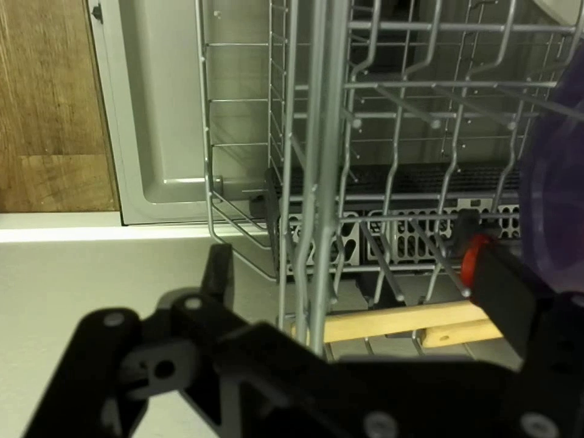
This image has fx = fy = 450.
For this image, determine the depth of point (111, 202). Use inches.
Answer:
33.1 inches
Who is nearer to the camera, point (451, 73) or point (395, 331)?
Answer:
point (395, 331)
Is the camera closer to point (183, 149) than to point (431, 364)? Return a boolean.
Answer:
false
